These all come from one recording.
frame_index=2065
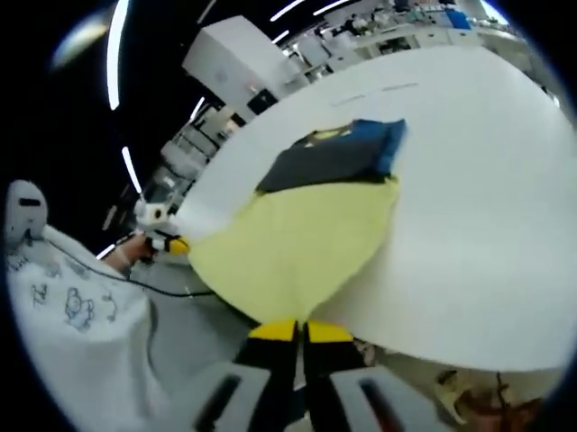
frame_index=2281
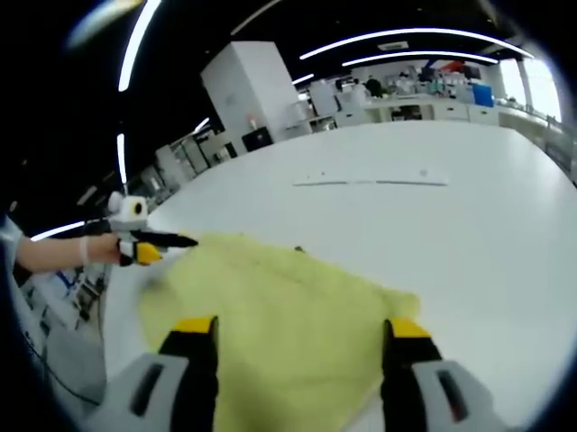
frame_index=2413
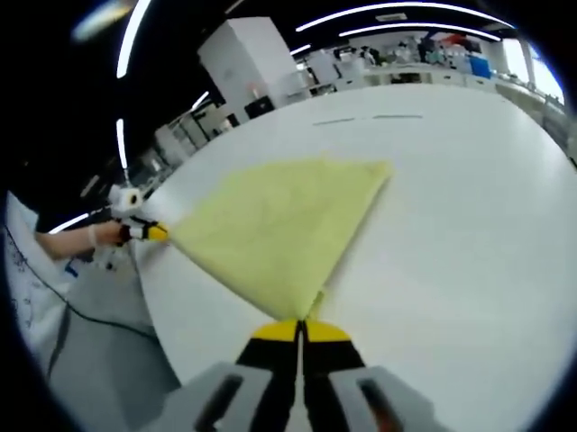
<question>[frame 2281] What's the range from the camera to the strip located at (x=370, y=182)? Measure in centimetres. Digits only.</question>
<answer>29.8</answer>
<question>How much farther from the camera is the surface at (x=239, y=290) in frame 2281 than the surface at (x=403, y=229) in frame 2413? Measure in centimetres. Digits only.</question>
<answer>5.0</answer>
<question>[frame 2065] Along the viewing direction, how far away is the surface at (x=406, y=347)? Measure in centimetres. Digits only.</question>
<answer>13.0</answer>
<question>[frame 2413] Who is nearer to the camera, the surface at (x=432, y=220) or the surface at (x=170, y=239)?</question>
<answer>surface at (x=432, y=220)</answer>
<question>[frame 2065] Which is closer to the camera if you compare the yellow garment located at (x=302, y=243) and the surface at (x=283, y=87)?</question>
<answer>yellow garment located at (x=302, y=243)</answer>
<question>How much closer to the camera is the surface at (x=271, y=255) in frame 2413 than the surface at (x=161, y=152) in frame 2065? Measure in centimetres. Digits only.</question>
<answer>425.5</answer>
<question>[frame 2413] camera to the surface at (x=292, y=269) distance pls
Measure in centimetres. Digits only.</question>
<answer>15.7</answer>
